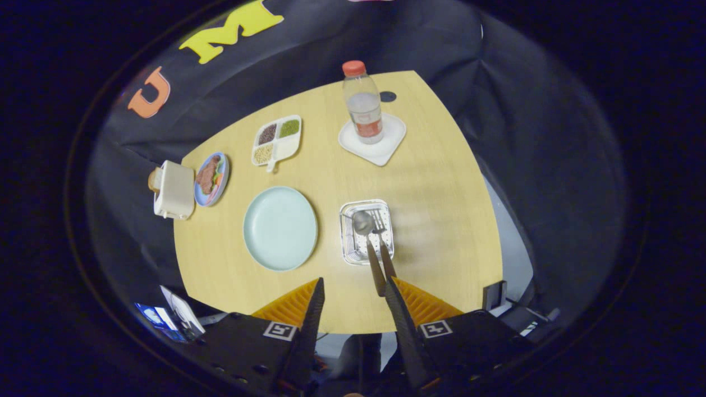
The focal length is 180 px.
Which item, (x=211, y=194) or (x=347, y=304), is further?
(x=211, y=194)

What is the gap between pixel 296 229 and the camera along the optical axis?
37.0cm

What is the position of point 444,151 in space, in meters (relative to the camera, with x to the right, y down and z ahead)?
(0.200, -0.121, 0.350)

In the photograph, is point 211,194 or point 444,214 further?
point 211,194

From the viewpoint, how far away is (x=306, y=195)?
394 millimetres

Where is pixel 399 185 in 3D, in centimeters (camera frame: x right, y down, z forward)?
(9.2, -3.0, 35.2)

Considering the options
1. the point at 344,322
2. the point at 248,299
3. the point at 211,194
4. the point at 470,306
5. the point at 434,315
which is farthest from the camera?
the point at 211,194

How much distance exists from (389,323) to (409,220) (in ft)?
0.82

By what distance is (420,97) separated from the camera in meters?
0.41

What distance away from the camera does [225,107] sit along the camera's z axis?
51.7cm

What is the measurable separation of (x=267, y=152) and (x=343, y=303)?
0.46 m

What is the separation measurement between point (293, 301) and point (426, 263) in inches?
10.64

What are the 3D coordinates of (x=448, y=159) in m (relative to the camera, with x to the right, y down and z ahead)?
(0.203, -0.097, 0.342)

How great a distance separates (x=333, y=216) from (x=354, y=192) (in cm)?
7.3

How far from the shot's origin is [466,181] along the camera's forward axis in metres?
0.32

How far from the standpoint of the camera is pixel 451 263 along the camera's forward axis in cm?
27.9

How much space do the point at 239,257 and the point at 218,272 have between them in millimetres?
147

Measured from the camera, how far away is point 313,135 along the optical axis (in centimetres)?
44.0

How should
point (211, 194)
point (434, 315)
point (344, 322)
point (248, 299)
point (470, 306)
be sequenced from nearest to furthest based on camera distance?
point (434, 315) → point (470, 306) → point (344, 322) → point (248, 299) → point (211, 194)

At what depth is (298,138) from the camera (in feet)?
1.42

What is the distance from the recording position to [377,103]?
0.27 meters

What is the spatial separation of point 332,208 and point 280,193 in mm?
131

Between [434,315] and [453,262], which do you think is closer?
[434,315]
